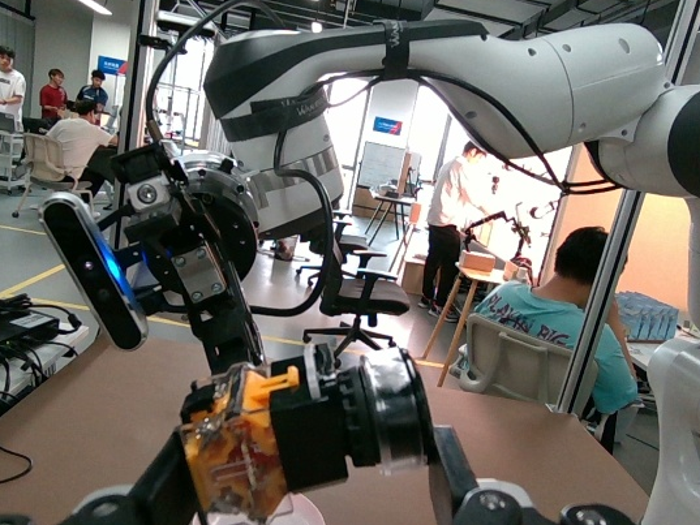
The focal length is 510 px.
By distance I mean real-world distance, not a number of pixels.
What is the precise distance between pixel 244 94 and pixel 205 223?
11.3 cm

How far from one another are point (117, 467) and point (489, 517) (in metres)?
0.84

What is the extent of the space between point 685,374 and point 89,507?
692mm

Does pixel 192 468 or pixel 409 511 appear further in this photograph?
pixel 409 511

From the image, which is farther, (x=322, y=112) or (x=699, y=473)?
(x=699, y=473)

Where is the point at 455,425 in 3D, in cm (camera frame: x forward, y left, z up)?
(114.8, -23.9, -36.9)

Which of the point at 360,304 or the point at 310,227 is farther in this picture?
the point at 360,304

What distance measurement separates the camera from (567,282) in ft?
5.67

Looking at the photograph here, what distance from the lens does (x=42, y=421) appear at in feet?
2.83

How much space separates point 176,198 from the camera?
0.35m

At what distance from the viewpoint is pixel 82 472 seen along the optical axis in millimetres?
764

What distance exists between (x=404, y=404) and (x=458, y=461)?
2.1 centimetres

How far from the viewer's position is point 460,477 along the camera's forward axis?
0.406 ft

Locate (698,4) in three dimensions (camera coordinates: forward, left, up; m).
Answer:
(1.167, -0.813, 0.604)

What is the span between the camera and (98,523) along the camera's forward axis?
106 millimetres

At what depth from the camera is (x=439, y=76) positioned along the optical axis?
1.388 feet

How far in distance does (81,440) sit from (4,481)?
12.8cm

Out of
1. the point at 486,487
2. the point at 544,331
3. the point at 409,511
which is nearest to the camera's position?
the point at 486,487

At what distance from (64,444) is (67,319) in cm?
45.1

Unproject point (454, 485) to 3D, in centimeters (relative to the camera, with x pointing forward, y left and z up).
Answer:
(12.1, -2.5, -5.3)

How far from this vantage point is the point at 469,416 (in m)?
1.21

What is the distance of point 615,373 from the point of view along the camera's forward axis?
1592 millimetres

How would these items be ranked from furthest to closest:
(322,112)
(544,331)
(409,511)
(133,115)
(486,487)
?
(544,331) > (133,115) > (409,511) > (322,112) > (486,487)
